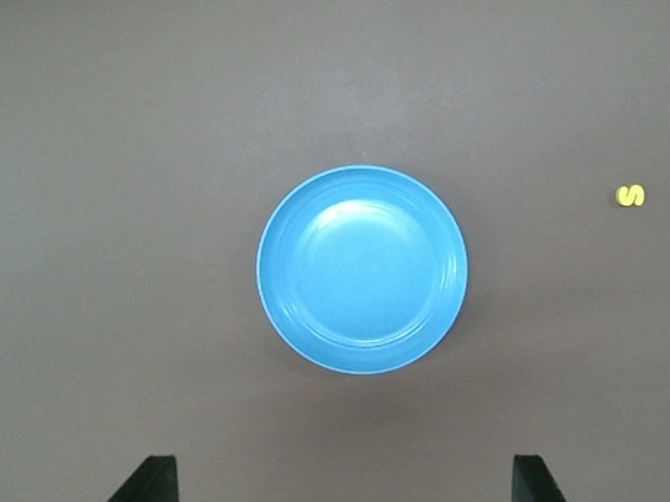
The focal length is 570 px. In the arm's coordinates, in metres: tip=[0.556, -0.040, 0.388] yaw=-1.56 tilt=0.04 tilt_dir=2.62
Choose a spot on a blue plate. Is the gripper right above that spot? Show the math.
Blue plate: at (364, 269)
Going straight down, the gripper lands at: (380, 269)
Offset right in the picture ≈ -0.015 m
Offset up in the picture ≈ 0.000 m
Picture right, in the arm's axes = (cos(yaw), sin(yaw)) = (cos(-1.56), sin(-1.56)) = (0.011, -1.000)
Picture up, in the arm's axes = (-sin(yaw), cos(yaw)) = (1.000, 0.011)
Move = offset right · picture right + offset up · picture up = -0.015 · (0.011, -1.000) + 0.000 · (1.000, 0.011) = (0.000, 0.015) m
Goal = tip + move = (0.556, -0.040) + (0.000, 0.015) = (0.556, -0.025) m
Distance to move = √(0.000² + 0.015²) = 0.015 m
Lined up (within 0.02 m)? 0.015 < 0.02, so yes
